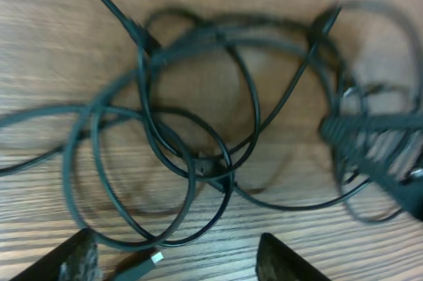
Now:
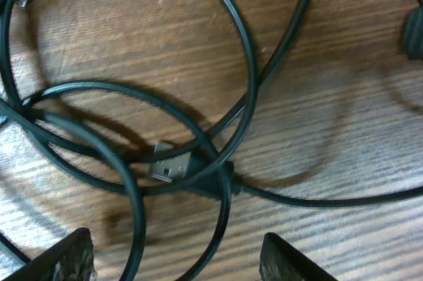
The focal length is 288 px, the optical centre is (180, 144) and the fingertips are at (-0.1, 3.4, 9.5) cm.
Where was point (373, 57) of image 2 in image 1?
[306, 134]
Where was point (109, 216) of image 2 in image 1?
[158, 190]
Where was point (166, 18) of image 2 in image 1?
[221, 87]
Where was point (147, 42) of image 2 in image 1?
[208, 97]
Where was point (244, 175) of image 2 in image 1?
[236, 182]
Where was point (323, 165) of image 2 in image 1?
[272, 186]
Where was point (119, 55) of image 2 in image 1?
[194, 100]
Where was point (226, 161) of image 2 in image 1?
[233, 171]
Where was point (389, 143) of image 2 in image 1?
[305, 181]
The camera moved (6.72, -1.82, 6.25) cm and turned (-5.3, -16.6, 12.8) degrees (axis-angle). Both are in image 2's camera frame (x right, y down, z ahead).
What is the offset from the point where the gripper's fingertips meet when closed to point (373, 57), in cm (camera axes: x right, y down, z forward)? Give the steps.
In image 1: (306, 134)
Lens distortion: small
Corrected for the turn = (306, 134) rotated by (5.3, 16.6, -12.8) degrees = (415, 58)
Disparity in x = 415 - 373 = 42 px
Pixels from centre = 415 - 180 = 235 px
Depth = (focal length · move right - pixels from centre · move ahead) / disparity = (288 · 6.72 - 235 · 6.25) / 42 = (1935.36 - 1468.75) / 42 = 466.61 / 42 = 11.1 cm
Right of the camera = (x - centre x) · depth / focal length = (373 - 180) · 11.1 / 288 = 7.4 cm
Down from the camera = (y - centre y) · depth / focal length = (57 - 144) · 11.1 / 288 = -3.4 cm
Offset = (right, down, depth) - fingertips = (7.4, -3.4, 11.1) - (-0.1, 3.4, 9.5) = (7.5, -6.8, 1.6) cm
Between the fingers? no
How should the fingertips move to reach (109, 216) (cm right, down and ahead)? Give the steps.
In image 1: (158, 190)
Lens distortion: small
Corrected for the turn = (158, 190) rotated by (5.3, 16.6, -12.8) degrees = (250, 158)
Disparity in x = 250 - 109 = 141 px
Pixels from centre = 250 - 180 = 70 px
Depth = (focal length · move right - pixels from centre · move ahead) / disparity = (288 · 6.72 - 70 · 6.25) / 141 = (1935.36 - 437.5) / 141 = 1497.86 / 141 = 10.6 cm
Right of the camera = (x - centre x) · depth / focal length = (109 - 180) · 10.6 / 288 = -2.6 cm
Down from the camera = (y - centre y) · depth / focal length = (216 - 144) · 10.6 / 288 = 2.6 cm
Offset = (right, down, depth) - fingertips = (-2.6, 2.6, 10.6) - (-0.1, 3.4, 9.5) = (-2.5, -0.8, 1.1) cm
Between the fingers? maybe
